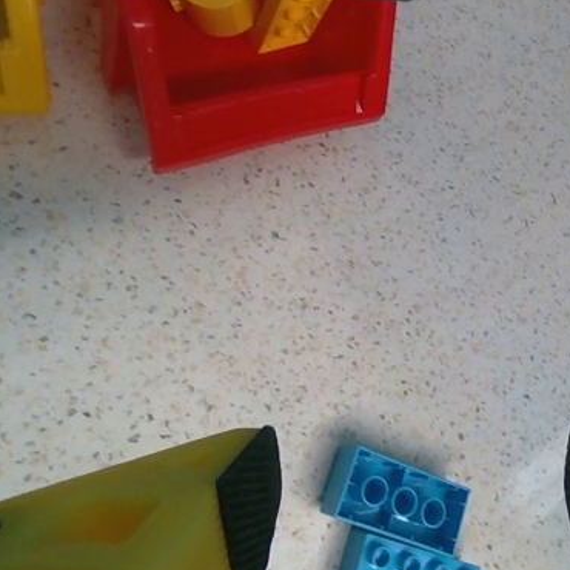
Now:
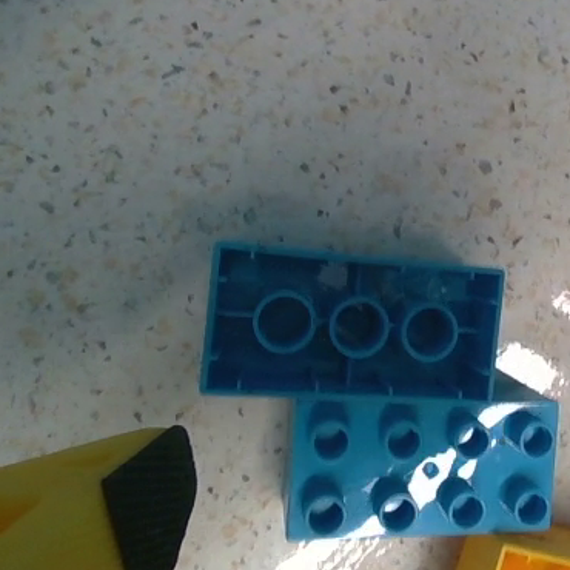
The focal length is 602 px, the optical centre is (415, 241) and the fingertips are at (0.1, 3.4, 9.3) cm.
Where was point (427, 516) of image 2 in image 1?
out of view
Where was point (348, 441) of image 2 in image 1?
[389, 559]
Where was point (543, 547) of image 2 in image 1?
out of view
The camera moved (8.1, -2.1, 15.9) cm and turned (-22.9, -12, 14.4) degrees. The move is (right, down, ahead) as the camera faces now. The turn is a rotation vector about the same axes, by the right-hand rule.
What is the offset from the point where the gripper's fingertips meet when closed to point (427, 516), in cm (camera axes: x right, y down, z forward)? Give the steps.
In image 1: out of view, so can't triangulate
Depth by eye ≈ 13.7 cm
Right of the camera = (x - centre x) * depth / focal length = (427 - 415) * 13.7 / 602 = 0.3 cm
Down from the camera = (y - centre y) * depth / focal length = (516 - 241) * 13.7 / 602 = 6.3 cm
From the fingertips = (right, down, depth) - fingertips = (0.3, 6.3, 13.7) - (0.1, 3.4, 9.3) = (0.2, 2.9, 4.4) cm
Is that point where the fingertips would close? no
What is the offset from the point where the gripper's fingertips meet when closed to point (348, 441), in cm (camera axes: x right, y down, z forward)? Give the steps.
In image 1: (389, 559)
Lens distortion: small
Corrected for the turn = (389, 559) rotated by (22.9, 12, -14.4) degrees = (557, 280)
Parallax in x = 557 - 348 = 209 px
Pixels from centre = 557 - 415 = 142 px
Depth = (focal length * move right - pixels from centre * move ahead) / parallax = (602 * 8.1 - 142 * 15.9) / 209 = (4876.2 - 2257.8) / 209 = 2618.4 / 209 = 12.5 cm
Right of the camera = (x - centre x) * depth / focal length = (348 - 415) * 12.5 / 602 = -1.4 cm
Down from the camera = (y - centre y) * depth / focal length = (441 - 241) * 12.5 / 602 = 4.2 cm
From the fingertips = (right, down, depth) - fingertips = (-1.4, 4.2, 12.5) - (0.1, 3.4, 9.3) = (-1.5, 0.8, 3.2) cm
Is that point where the fingertips would close? no
